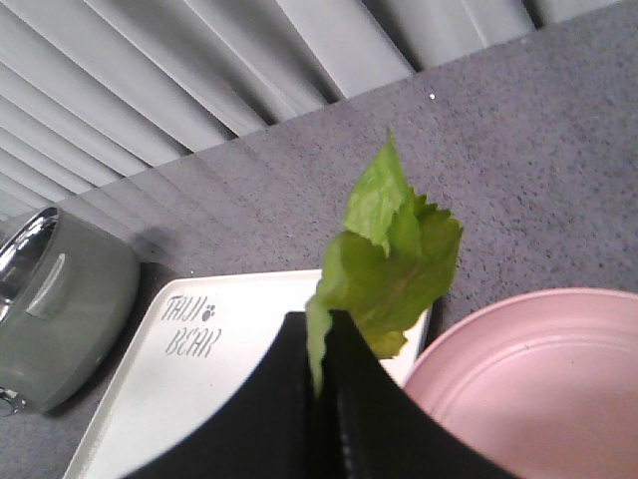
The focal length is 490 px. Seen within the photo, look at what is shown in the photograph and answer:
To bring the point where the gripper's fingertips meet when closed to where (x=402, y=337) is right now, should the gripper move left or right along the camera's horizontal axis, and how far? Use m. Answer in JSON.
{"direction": "right", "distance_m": 0.024}

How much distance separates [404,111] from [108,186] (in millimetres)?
771

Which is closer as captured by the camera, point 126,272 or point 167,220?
point 126,272

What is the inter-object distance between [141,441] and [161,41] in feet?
1.537

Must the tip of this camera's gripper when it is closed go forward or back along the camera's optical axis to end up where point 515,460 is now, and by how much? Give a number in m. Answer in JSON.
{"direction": "forward", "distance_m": 0.139}

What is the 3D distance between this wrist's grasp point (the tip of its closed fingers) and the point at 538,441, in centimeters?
19.6

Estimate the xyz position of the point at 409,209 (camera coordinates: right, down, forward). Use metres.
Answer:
(0.022, -0.004, 0.121)

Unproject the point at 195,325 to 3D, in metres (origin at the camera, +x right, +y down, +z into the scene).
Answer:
(-0.131, 0.108, 0.528)

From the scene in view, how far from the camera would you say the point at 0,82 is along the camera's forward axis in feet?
2.716

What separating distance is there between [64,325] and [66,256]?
0.247 ft

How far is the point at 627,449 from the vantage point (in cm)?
23.2

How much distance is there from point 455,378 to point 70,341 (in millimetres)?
442

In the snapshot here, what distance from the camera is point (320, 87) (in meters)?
0.611

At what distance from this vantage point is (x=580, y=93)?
39.8cm

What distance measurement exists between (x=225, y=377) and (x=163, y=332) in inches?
5.66

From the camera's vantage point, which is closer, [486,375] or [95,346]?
[486,375]

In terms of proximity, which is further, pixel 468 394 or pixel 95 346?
pixel 95 346

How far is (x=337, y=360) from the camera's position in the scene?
9.1cm

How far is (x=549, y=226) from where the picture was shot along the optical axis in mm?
339

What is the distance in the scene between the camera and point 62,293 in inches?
21.07

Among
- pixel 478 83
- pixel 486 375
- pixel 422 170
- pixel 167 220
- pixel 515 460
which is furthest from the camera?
pixel 167 220

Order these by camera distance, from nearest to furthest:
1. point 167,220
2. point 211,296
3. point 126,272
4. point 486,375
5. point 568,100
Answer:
point 486,375
point 568,100
point 211,296
point 126,272
point 167,220

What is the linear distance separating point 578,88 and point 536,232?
14.2 cm

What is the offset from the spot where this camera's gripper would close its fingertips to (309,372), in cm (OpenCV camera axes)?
(-0.2, -0.3, -3.0)

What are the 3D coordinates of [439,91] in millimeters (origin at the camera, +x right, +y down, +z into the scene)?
(126, -140, 522)

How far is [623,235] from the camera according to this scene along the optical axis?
0.996ft

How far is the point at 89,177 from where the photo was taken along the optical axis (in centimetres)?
107.7
